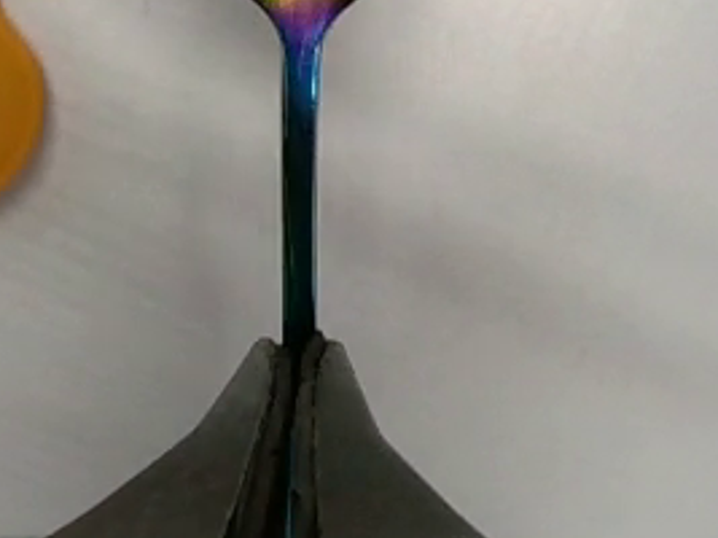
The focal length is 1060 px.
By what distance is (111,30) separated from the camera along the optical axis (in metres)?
0.21

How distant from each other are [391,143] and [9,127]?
7.6 centimetres

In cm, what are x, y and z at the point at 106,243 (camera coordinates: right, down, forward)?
(-5.3, -0.5, 22.1)

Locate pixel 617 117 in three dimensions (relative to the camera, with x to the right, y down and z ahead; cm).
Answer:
(5.4, -3.2, 22.0)

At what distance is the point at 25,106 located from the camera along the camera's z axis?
20.2 cm

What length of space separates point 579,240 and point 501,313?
0.02 meters

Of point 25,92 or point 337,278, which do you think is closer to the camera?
point 25,92

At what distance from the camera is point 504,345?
0.755ft

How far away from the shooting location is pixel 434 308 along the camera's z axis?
22.8 centimetres

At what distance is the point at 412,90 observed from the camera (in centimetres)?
21.7

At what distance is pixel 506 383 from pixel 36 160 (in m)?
0.11

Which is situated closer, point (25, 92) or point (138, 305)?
point (25, 92)

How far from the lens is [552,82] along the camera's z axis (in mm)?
217

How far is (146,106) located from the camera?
0.21 metres

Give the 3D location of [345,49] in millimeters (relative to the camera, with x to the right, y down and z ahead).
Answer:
(-3, -45, 214)

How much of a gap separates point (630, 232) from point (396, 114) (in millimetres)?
56

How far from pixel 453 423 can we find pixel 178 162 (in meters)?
0.08

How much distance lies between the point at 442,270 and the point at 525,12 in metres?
0.06

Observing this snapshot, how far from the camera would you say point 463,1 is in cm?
21.3

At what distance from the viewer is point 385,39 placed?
214 mm
